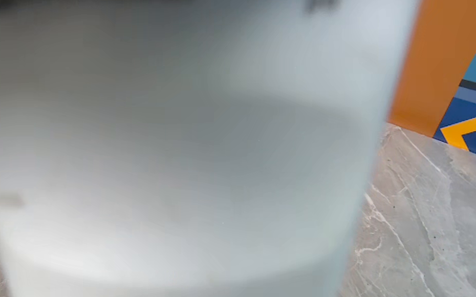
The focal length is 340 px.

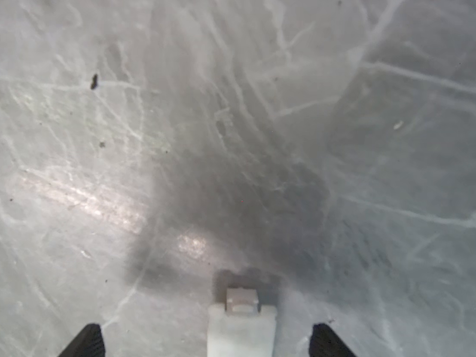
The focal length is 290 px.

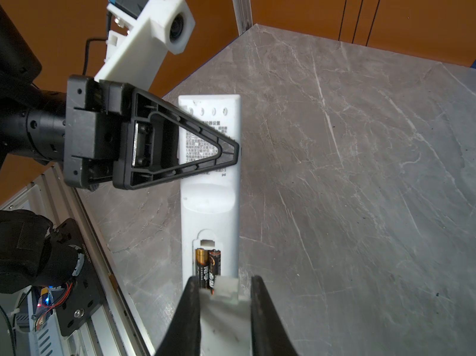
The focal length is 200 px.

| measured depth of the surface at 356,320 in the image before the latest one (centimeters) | 11.6 |
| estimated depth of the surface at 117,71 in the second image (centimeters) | 8.6 |
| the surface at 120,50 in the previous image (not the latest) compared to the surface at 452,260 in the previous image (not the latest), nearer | surface at 120,50 in the previous image (not the latest) |
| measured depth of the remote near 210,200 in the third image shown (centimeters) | 15.7 |
